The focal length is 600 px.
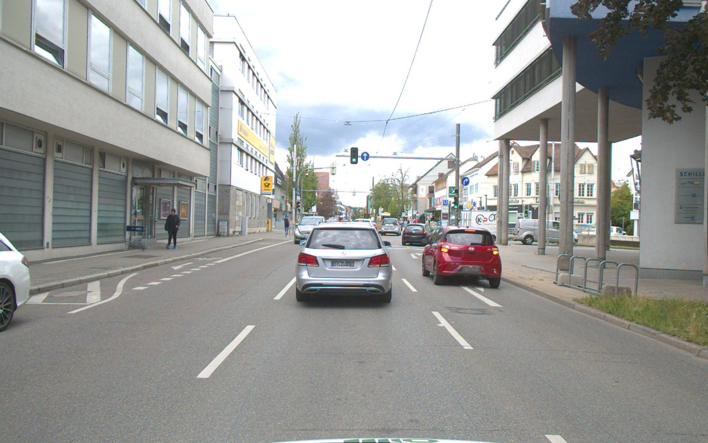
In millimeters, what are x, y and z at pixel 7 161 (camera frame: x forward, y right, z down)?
(16198, -9593, -1448)

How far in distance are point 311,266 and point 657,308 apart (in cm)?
607

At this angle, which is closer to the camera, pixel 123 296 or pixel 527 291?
pixel 123 296

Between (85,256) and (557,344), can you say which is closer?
(557,344)

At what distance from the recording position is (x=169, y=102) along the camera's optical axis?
27904mm

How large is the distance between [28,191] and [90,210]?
4333 millimetres

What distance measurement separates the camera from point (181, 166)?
29.5 metres

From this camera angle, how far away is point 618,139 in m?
39.0

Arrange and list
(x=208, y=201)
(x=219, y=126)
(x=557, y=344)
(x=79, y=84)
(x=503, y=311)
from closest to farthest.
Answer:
(x=557, y=344) < (x=503, y=311) < (x=79, y=84) < (x=208, y=201) < (x=219, y=126)

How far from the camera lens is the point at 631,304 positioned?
425 inches

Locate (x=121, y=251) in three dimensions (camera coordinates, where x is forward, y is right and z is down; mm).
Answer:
(23392, -9364, 1273)

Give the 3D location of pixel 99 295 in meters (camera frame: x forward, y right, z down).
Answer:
(12.02, -5.26, 1.49)

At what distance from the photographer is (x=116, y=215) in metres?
24.0

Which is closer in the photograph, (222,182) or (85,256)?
(85,256)

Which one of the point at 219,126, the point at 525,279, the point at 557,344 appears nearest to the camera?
the point at 557,344

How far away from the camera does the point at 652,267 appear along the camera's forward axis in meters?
19.9

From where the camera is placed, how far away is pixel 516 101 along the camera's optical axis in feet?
113

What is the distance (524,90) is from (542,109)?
3136 millimetres

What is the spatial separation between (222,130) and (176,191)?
446 inches

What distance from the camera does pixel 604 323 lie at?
10.1 meters

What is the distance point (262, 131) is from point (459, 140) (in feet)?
76.0

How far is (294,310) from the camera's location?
33.8 ft

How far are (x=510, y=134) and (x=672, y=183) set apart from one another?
60.5 ft
